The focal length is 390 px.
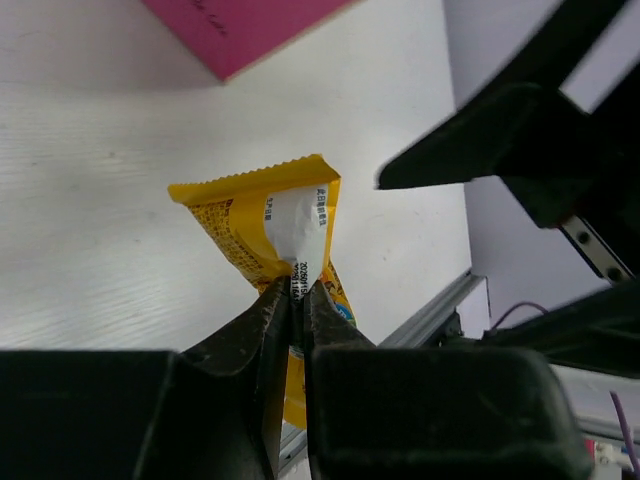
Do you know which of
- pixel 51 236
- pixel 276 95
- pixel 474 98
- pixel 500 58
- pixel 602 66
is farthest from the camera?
pixel 500 58

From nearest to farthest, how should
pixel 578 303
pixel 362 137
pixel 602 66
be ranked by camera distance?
pixel 578 303
pixel 362 137
pixel 602 66

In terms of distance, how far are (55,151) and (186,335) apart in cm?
14.3

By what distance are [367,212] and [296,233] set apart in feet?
1.157

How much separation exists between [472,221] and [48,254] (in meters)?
0.773

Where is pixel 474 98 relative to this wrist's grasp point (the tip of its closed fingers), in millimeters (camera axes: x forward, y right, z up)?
(19, 75, 80)

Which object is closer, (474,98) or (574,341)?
(574,341)

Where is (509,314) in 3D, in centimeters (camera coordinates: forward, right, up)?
(82.9, 41.9, -15.0)

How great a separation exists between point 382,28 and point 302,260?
50.5cm

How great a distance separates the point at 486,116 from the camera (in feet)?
0.559

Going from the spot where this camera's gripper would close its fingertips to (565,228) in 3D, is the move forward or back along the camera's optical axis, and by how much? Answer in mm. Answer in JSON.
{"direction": "forward", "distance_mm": 38}

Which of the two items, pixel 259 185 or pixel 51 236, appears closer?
pixel 259 185

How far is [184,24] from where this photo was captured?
26.6cm

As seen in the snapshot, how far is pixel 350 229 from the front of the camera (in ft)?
1.476

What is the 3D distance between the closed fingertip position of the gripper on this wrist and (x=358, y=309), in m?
0.316

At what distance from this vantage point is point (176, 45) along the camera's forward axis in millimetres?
280

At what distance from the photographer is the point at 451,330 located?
660 millimetres

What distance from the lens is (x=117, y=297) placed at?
0.242m

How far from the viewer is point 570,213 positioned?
0.597 feet

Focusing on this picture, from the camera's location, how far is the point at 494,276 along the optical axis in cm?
82.6

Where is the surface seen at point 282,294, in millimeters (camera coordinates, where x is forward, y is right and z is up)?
(127, -10, -16)

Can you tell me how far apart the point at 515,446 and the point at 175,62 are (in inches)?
12.26

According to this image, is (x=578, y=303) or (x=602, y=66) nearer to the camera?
(x=578, y=303)

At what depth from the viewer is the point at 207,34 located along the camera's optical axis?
0.267 m

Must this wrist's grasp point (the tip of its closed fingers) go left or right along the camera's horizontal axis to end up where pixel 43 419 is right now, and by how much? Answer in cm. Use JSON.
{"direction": "left", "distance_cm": 1.6}

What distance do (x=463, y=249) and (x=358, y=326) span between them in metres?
0.393

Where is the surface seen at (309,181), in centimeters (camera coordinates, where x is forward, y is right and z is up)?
(14.0, -0.1, 2.2)
